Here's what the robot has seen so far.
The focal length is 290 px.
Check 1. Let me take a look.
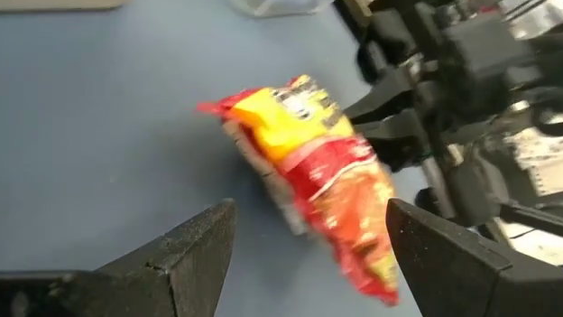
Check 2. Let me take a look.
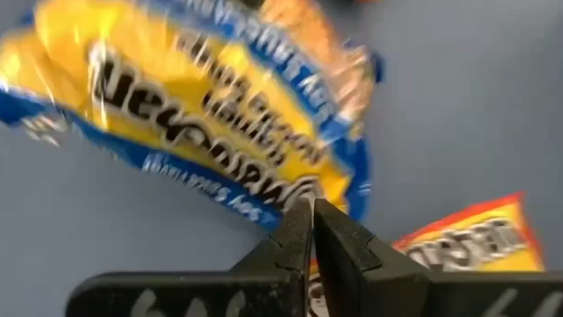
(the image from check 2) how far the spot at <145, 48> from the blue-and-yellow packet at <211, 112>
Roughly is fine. 1 inch
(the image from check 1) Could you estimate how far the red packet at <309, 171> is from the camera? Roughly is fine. 5 inches
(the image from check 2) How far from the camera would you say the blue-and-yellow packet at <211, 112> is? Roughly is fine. 4 inches
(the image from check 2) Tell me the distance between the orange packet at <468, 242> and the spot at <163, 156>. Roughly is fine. 5 inches
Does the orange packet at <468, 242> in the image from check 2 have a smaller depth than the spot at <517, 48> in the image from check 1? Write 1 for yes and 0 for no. 1
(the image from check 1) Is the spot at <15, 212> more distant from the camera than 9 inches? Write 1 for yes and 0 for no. 0
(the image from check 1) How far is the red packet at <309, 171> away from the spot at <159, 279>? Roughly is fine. 3 inches
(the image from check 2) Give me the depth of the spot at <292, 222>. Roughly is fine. 3 inches
